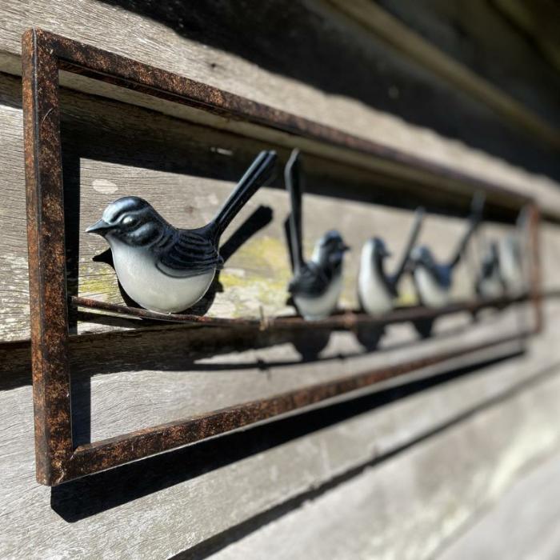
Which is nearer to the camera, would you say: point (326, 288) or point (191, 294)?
point (191, 294)

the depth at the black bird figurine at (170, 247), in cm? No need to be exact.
48

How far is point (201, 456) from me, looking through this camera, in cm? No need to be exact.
54

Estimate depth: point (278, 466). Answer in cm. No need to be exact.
60

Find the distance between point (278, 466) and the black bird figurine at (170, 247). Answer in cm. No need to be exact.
21

